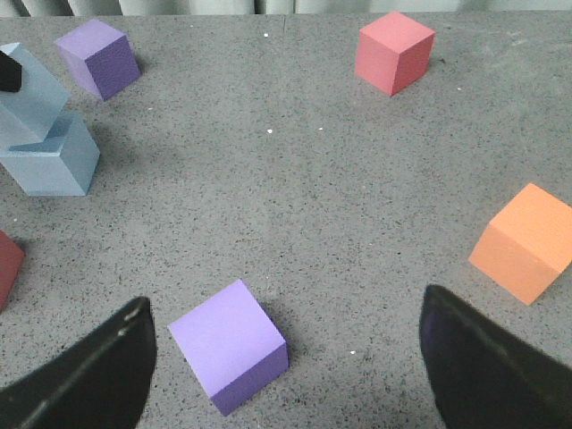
How far from the camera would you say point (530, 327) is? Approximately 359 millimeters.
Say the depth of point (189, 76). 563 millimeters.
Of point (57, 146) and point (254, 100), which lies nearer to the camera? Pretty sure it's point (57, 146).
Give me the depth of point (427, 156). Roughly 471 millimeters.
dist point (183, 265) to point (427, 156)? About 276 millimeters.
Estimate the camera's range to point (561, 379). I'd say 72 millimeters.
Distance of point (530, 327) relative to point (57, 146)? I get 439 millimeters.
Roughly how far is point (254, 100) from point (189, 76) in the actual scene? 97 millimeters
